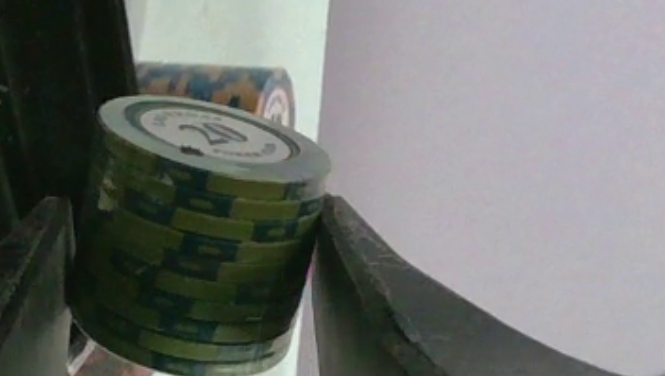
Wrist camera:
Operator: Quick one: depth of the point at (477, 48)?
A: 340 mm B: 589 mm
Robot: B
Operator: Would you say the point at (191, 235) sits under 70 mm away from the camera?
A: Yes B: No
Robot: B
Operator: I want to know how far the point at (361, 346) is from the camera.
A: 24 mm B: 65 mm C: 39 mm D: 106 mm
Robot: D
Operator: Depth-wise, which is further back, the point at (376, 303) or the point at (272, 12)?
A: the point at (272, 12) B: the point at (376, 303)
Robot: A
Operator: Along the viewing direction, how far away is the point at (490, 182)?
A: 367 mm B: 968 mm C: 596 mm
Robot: C
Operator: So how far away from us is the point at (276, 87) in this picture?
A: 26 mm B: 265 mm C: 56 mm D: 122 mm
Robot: B
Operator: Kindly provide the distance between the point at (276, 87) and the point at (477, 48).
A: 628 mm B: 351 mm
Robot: B
